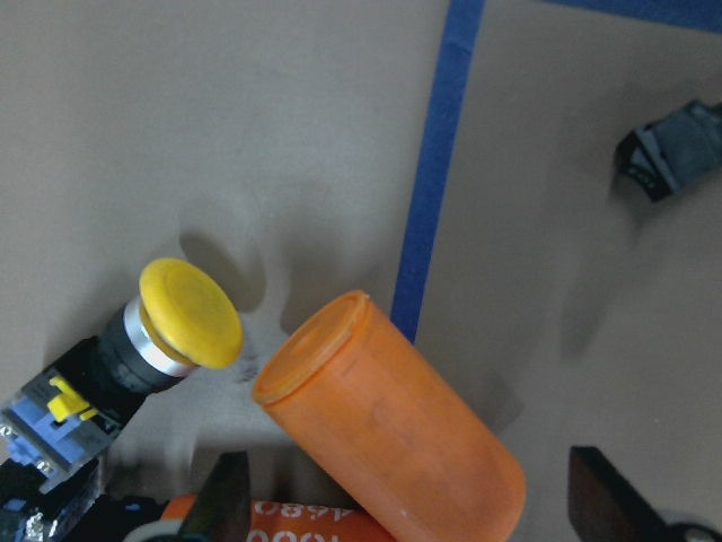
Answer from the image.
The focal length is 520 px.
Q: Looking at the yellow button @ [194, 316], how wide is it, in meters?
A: 0.037 meters.
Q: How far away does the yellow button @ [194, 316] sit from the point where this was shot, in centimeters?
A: 15.0 centimeters.
